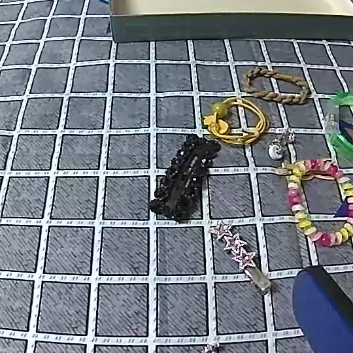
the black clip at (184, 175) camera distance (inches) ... 12.2
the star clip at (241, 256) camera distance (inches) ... 10.5
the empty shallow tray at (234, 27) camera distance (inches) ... 15.8
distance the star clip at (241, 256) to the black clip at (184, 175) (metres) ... 0.078
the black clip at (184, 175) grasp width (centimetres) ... 3.1
